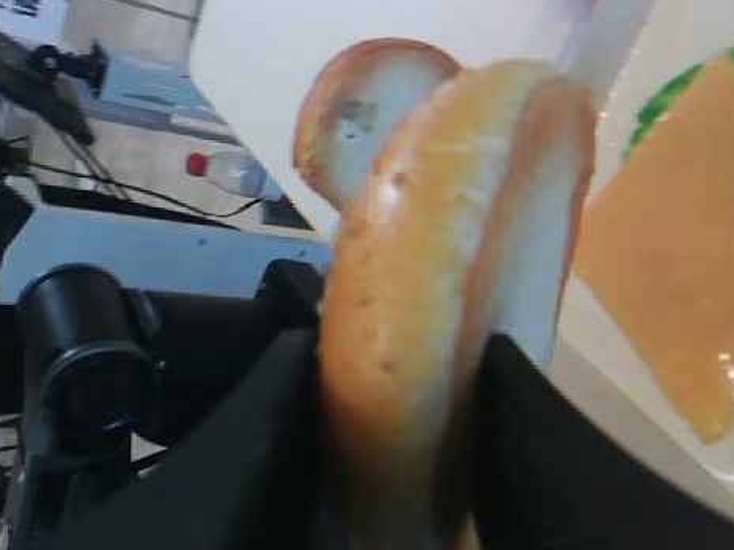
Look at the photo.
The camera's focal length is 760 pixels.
Which sits further from the lens, the surface at [415, 65] or the surface at [135, 513]?
[A] the surface at [135, 513]
[B] the surface at [415, 65]
-> [B] the surface at [415, 65]
distance from camera to the surface at [558, 409]?
[A] 4.5cm
[B] 19.3cm
[C] 9.3cm
[D] 2.1cm
-> [C] 9.3cm
How far off is the surface at [159, 95] from whoever took this picture?
[A] 78.4cm
[B] 33.6cm
[C] 119.8cm
[D] 51.3cm
-> [C] 119.8cm
Please give distance of the surface at [135, 513] from the surface at [557, 148].
[A] 8.4cm
[B] 13.3cm
-> [A] 8.4cm
How far does the surface at [415, 341] lie from the point of view of this shot?
[A] 5.5cm
[B] 16.7cm
[C] 9.6cm
[D] 29.2cm
-> [C] 9.6cm
Find the distance between the surface at [609, 212] and the camera.
[A] 26.0cm
[B] 15.1cm
-> [A] 26.0cm
What's the distance from my viewpoint to the surface at [557, 148]?
[A] 12.3cm
[B] 21.4cm
[C] 37.3cm
[D] 7.1cm
-> [A] 12.3cm
